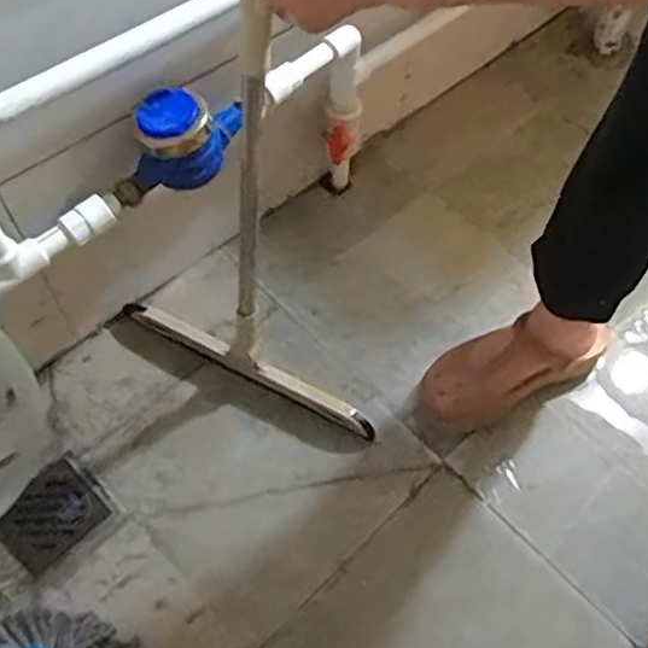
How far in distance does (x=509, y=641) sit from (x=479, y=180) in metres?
0.631

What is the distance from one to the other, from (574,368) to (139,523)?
54.6 cm

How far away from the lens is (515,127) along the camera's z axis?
1146 millimetres

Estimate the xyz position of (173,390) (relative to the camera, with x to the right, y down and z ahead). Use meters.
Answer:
(-0.183, 0.079, 0.926)

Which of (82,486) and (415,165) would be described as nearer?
(82,486)

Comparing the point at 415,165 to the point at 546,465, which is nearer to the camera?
the point at 546,465

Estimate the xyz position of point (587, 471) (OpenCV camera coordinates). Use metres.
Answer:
(0.315, 0.175, 0.872)

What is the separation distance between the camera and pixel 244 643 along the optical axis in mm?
790

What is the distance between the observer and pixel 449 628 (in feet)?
2.614

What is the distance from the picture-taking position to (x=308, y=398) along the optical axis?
0.921m

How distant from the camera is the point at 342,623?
31.49 inches

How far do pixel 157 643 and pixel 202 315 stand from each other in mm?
377

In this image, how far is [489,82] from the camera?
1.190 metres

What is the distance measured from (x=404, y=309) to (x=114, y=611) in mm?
484

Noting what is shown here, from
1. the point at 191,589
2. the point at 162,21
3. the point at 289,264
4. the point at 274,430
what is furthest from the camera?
the point at 289,264

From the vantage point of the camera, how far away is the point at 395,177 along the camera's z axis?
1.096 meters

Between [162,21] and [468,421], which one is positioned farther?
[468,421]

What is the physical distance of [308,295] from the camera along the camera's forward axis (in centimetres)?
99.4

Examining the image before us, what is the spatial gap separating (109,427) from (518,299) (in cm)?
54.2

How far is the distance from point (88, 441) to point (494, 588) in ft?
1.621

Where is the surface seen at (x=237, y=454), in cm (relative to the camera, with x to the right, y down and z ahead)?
(-10.0, 15.0, 88.9)

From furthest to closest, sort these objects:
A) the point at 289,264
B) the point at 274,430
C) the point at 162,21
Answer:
the point at 289,264 > the point at 274,430 > the point at 162,21

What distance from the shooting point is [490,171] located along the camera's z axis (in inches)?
43.43
